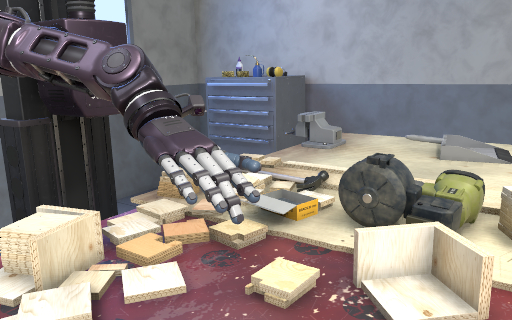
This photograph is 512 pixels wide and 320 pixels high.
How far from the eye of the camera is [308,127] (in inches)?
69.41

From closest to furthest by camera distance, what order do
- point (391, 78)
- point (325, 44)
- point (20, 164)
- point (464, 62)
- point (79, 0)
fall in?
1. point (79, 0)
2. point (20, 164)
3. point (464, 62)
4. point (391, 78)
5. point (325, 44)

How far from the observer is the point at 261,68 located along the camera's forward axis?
3.653 metres

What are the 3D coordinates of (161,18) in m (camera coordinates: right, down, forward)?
(-0.822, -1.231, 3.785)

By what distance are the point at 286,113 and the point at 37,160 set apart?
7.954 feet

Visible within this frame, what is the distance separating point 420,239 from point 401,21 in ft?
9.080

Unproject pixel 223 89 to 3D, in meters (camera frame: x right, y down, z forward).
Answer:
(-0.260, -0.565, 3.484)

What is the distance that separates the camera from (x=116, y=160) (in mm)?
3545

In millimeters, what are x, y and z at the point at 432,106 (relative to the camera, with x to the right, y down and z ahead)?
(1238, -375, 3051)

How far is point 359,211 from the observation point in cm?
84.4

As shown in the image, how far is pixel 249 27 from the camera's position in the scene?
12.442 ft

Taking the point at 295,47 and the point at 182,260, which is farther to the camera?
the point at 295,47

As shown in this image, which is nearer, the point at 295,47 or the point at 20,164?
the point at 20,164

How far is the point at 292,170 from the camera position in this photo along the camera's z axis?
1.268m

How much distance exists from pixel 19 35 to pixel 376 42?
2973mm

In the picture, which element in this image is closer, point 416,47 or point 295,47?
point 416,47

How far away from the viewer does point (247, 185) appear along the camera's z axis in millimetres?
406

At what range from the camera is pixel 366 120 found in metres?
3.344

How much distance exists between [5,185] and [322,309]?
2.837 m

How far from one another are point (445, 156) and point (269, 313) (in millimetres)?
1053

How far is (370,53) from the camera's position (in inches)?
127.23

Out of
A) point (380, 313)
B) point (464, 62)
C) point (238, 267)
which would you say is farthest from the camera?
point (464, 62)

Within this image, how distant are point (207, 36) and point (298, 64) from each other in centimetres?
101.0
